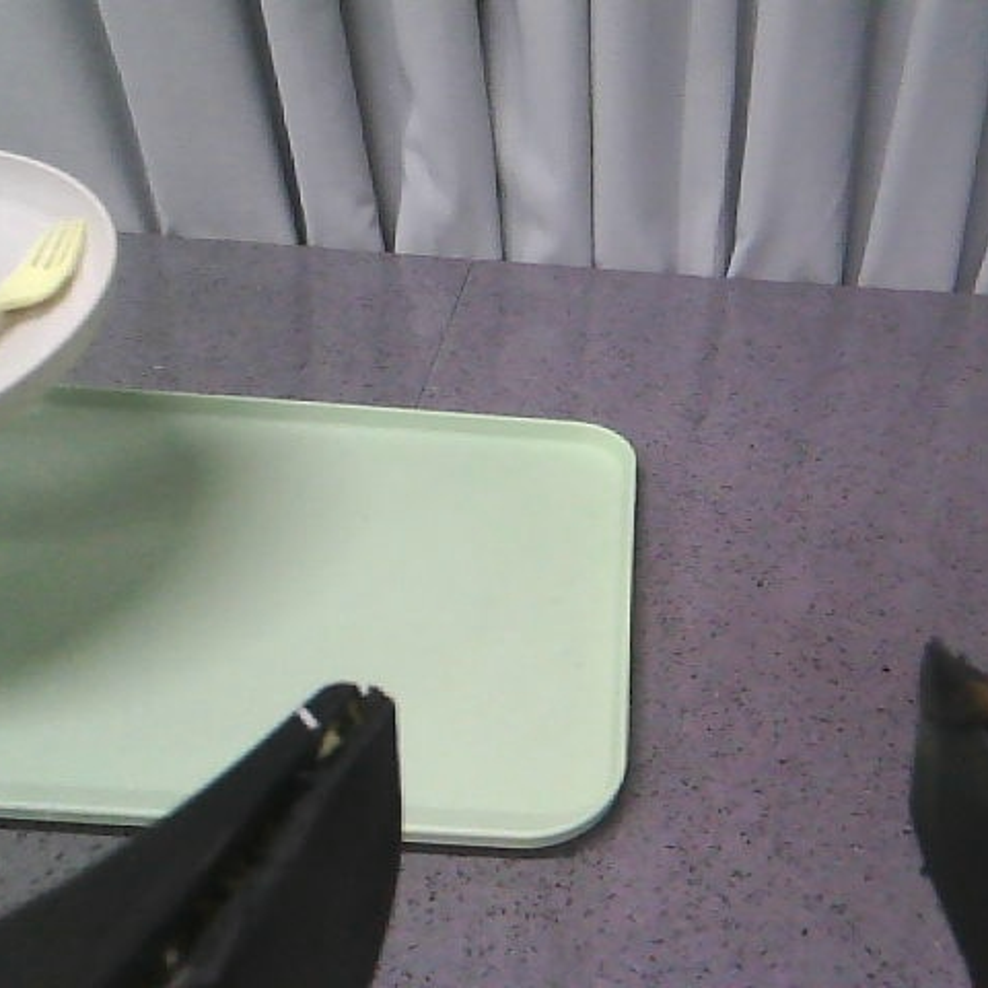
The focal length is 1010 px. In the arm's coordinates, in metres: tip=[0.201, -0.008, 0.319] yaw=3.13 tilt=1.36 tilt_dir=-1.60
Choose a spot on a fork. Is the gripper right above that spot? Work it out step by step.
Fork: at (48, 266)
Where the gripper would land: below the image
Error right in the image: about -0.230 m
Error up in the image: about 0.303 m
Image right, in the arm's axes = (cos(yaw), sin(yaw)) = (cos(3.13), sin(3.13)) = (-1.000, 0.012)
Image up, in the arm's axes = (-sin(yaw), cos(yaw)) = (-0.012, -1.000)
Move = error right * image right + error up * image up = -0.230 * (-1.000, 0.012) + 0.303 * (-0.012, -1.000) = (0.226, -0.306) m
New position = tip + move = (0.201, -0.008) + (0.226, -0.306) = (0.427, -0.314) m
Distance to move = sqrt(0.226^2 + (-0.306)^2) = 0.380 m
Lined up (within 0.02 m)? 0.380 >= 0.02, so no
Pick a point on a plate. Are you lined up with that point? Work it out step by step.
Plate: at (25, 194)
Where the gripper would land: below the image
Error right in the image: about -0.260 m
Error up in the image: about 0.354 m
Image right, in the arm's axes = (cos(yaw), sin(yaw)) = (cos(3.13), sin(3.13)) = (-1.000, 0.012)
Image up, in the arm's axes = (-sin(yaw), cos(yaw)) = (-0.012, -1.000)
Move = error right * image right + error up * image up = -0.260 * (-1.000, 0.012) + 0.354 * (-0.012, -1.000) = (0.256, -0.357) m
New position = tip + move = (0.201, -0.008) + (0.256, -0.357) = (0.457, -0.365) m
Distance to move = sqrt(0.256^2 + (-0.357)^2) = 0.439 m
Lined up (within 0.02 m)? 0.439 >= 0.02, so no
